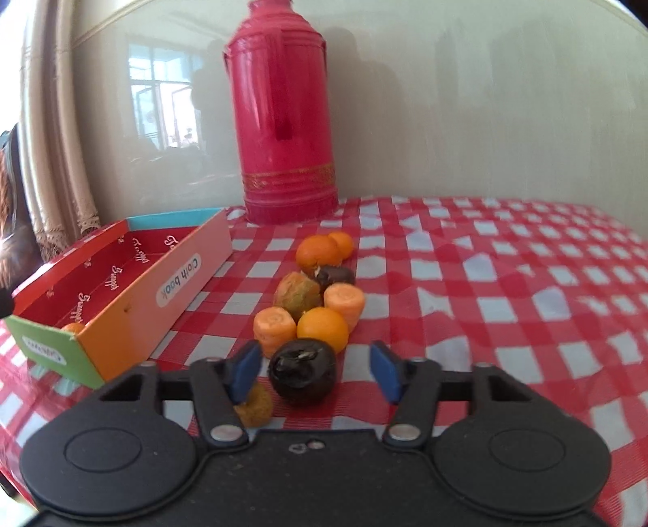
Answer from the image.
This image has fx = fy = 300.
<question>Figure out whether the desk at pixel column 506, row 284 or the small yellowish fruit at pixel column 255, row 408 is nearer the camera.</question>
<answer>the small yellowish fruit</answer>
<question>What distance is the tall red thermos at pixel column 284, row 122 from the camera at?</question>
<answer>about 0.351 m</answer>
<question>In terms of distance from the camera, does the dark round fruit at pixel column 303, row 371 exceed the brown-green fruit at pixel column 298, row 299?</question>
<answer>no</answer>
<question>The spot at column 300, row 435 is how far from the camera?</question>
<answer>about 0.056 m</answer>
